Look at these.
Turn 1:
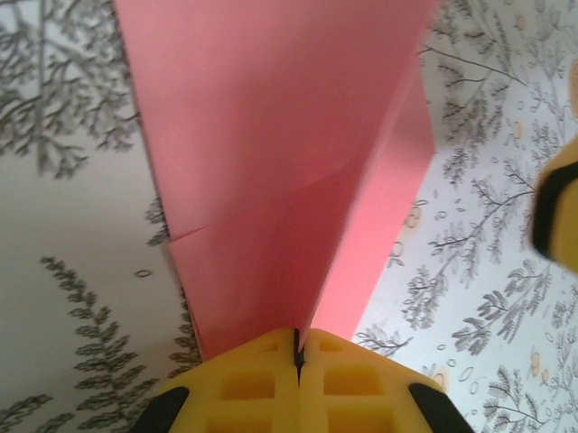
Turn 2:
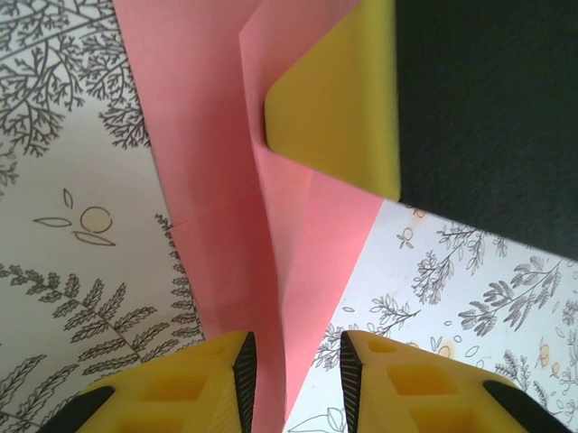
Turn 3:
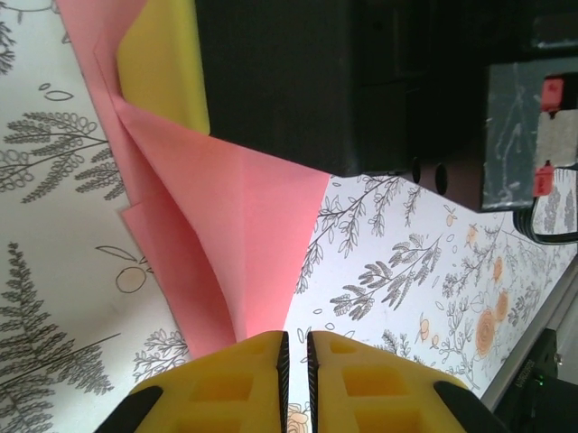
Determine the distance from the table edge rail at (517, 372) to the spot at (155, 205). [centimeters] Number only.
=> 40
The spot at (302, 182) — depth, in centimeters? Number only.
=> 15
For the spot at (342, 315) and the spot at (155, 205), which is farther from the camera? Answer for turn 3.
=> spot at (342, 315)
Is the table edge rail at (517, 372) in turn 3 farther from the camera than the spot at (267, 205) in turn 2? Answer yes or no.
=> yes
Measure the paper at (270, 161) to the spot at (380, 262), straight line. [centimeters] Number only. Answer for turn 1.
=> 6
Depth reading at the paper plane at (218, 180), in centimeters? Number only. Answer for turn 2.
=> 11
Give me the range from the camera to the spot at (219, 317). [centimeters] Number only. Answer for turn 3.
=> 13
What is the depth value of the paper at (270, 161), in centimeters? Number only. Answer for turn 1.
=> 10
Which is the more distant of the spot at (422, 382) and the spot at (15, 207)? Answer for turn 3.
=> spot at (15, 207)
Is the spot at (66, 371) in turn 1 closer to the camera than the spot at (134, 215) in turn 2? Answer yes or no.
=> yes
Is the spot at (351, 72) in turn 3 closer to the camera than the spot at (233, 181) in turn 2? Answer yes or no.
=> yes
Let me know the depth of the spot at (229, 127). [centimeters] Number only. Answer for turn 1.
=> 9
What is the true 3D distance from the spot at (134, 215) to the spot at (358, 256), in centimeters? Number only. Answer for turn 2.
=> 8
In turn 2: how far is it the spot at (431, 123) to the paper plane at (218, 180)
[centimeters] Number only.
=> 7
